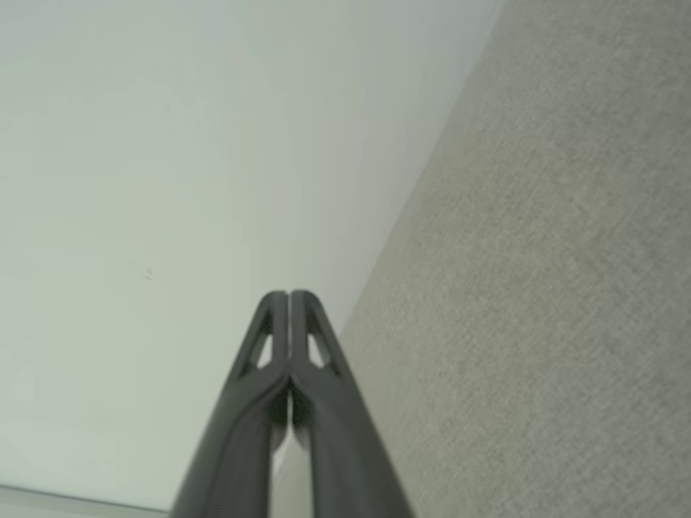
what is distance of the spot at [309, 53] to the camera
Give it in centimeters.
48.1
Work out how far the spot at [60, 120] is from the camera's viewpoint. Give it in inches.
18.8
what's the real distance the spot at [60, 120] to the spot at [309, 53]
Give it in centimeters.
26.7
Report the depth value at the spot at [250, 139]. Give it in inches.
20.3
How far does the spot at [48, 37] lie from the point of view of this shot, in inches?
17.3
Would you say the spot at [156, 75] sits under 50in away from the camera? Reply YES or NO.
YES
